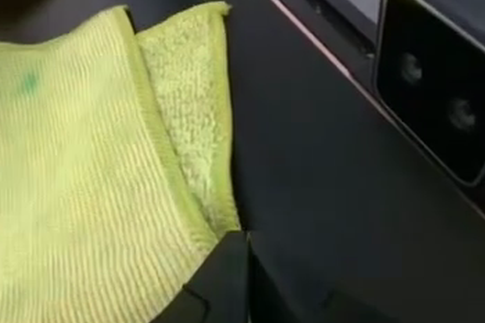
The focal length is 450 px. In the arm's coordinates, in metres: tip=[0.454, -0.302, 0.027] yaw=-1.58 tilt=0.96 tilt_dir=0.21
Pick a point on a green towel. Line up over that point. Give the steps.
Green towel: pixel (15, 222)
Spot straight below the gripper: (262, 280)
Gap right in the image ≈ -0.088 m
Gap up in the image ≈ 0.030 m
Image right, in the arm's axes = (cos(yaw), sin(yaw)) = (cos(-1.58), sin(-1.58)) = (-0.009, -1.000)
Image up, in the arm's axes = (-sin(yaw), cos(yaw)) = (1.000, -0.009)
Move = gap right × image right + gap up × image up = -0.088 × (-0.009, -1.000) + 0.030 × (1.000, -0.009) = (0.031, 0.088) m
New position = tip + move = (0.454, -0.302) + (0.031, 0.088) = (0.485, -0.214) m
Length of the move = √(0.031² + 0.088²) = 0.093 m
Lined up before moving (within 0.02 m)? 0.093 ≥ 0.02, so no
